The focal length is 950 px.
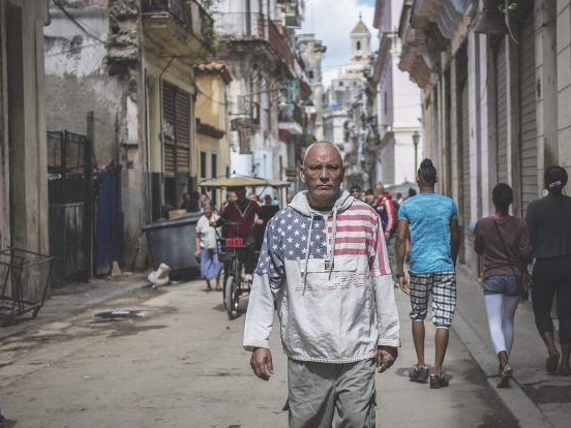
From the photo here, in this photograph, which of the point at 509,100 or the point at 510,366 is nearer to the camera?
the point at 510,366

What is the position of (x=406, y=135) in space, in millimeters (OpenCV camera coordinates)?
(6414, -4156, 50315)

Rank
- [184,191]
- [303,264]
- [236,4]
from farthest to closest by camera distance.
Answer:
[236,4] > [184,191] > [303,264]

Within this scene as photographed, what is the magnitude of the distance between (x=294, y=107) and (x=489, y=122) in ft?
136

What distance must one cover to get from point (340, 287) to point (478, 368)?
469cm

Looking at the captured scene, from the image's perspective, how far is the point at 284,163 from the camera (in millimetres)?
57987

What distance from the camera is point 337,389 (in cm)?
428

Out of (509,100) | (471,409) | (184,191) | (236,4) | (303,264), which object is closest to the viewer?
(303,264)

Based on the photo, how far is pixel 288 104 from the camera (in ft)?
177

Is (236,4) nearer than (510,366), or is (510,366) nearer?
(510,366)

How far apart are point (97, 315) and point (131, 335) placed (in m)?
2.00

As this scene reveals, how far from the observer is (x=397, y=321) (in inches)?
174

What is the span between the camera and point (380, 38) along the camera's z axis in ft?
200

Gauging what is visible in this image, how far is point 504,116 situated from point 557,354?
8233 mm

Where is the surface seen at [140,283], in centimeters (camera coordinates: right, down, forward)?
(-273, 131, 1786)

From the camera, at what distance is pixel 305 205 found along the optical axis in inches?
172

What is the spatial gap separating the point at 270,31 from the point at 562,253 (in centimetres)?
3537

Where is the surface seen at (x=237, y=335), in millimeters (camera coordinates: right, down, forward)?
(-553, 1398, 10939)

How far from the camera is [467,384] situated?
7886 millimetres

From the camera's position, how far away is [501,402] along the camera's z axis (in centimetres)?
705

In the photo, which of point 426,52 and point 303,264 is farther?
point 426,52

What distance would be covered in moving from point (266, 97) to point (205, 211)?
30927 millimetres

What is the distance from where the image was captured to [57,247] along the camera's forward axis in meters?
16.2
